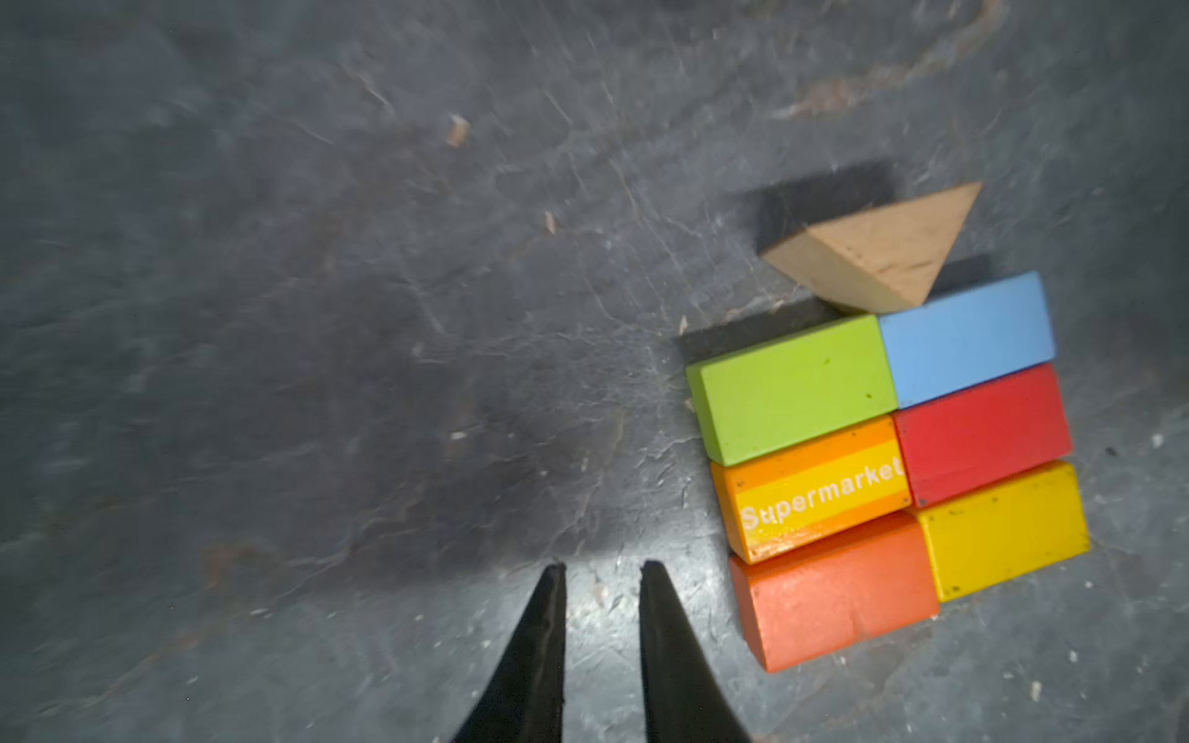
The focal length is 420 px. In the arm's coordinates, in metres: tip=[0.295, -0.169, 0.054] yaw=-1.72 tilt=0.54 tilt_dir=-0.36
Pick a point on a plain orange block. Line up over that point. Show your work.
Plain orange block: at (848, 589)
Spot straight below the gripper: (584, 532)
Gap right in the image ≈ 0.081 m
Gap up in the image ≈ -0.016 m
Image right, in the arm's axes = (cos(yaw), sin(yaw)) = (cos(-1.72), sin(-1.72)) = (-0.149, -0.989)
Image up, in the arm's axes = (-sin(yaw), cos(yaw)) = (0.989, -0.149)
Move = gap right × image right + gap up × image up = 0.081 × (-0.149, -0.989) + (-0.016) × (0.989, -0.149) = (-0.028, -0.078) m
Target = tip + move = (0.295, -0.169) + (-0.028, -0.078) = (0.267, -0.247) m
Length of the move = √((-0.028)² + (-0.078)²) = 0.083 m
Lined up to begin with (within 0.02 m)? 0.083 ≥ 0.02, so no
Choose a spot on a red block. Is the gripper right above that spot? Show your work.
Red block: at (980, 434)
Spot straight below the gripper: (584, 532)
Gap right in the image ≈ 0.130 m
Gap up in the image ≈ 0.029 m
Image right, in the arm's axes = (cos(yaw), sin(yaw)) = (cos(-1.72), sin(-1.72)) = (-0.149, -0.989)
Image up, in the arm's axes = (-sin(yaw), cos(yaw)) = (0.989, -0.149)
Move = gap right × image right + gap up × image up = 0.130 × (-0.149, -0.989) + 0.029 × (0.989, -0.149) = (0.009, -0.133) m
Target = tip + move = (0.295, -0.169) + (0.009, -0.133) = (0.304, -0.302) m
Length of the move = √(0.009² + (-0.133)²) = 0.133 m
Lined up (within 0.02 m)? 0.133 ≥ 0.02, so no
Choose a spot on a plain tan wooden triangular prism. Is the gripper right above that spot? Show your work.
Plain tan wooden triangular prism: at (869, 259)
Spot straight below the gripper: (584, 532)
Gap right in the image ≈ 0.078 m
Gap up in the image ≈ 0.078 m
Image right, in the arm's axes = (cos(yaw), sin(yaw)) = (cos(-1.72), sin(-1.72)) = (-0.149, -0.989)
Image up, in the arm's axes = (-sin(yaw), cos(yaw)) = (0.989, -0.149)
Move = gap right × image right + gap up × image up = 0.078 × (-0.149, -0.989) + 0.078 × (0.989, -0.149) = (0.066, -0.089) m
Target = tip + move = (0.295, -0.169) + (0.066, -0.089) = (0.361, -0.258) m
Length of the move = √(0.066² + (-0.089)²) = 0.111 m
Lined up (within 0.02 m)? 0.111 ≥ 0.02, so no
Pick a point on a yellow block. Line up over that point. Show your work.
Yellow block: at (1013, 527)
Spot straight below the gripper: (584, 532)
Gap right in the image ≈ 0.142 m
Gap up in the image ≈ -0.001 m
Image right, in the arm's axes = (cos(yaw), sin(yaw)) = (cos(-1.72), sin(-1.72)) = (-0.149, -0.989)
Image up, in the arm's axes = (-sin(yaw), cos(yaw)) = (0.989, -0.149)
Move = gap right × image right + gap up × image up = 0.142 × (-0.149, -0.989) + (-0.001) × (0.989, -0.149) = (-0.022, -0.140) m
Target = tip + move = (0.295, -0.169) + (-0.022, -0.140) = (0.273, -0.309) m
Length of the move = √((-0.022)² + (-0.140)²) = 0.142 m
Lined up to begin with (within 0.02 m)? 0.142 ≥ 0.02, so no
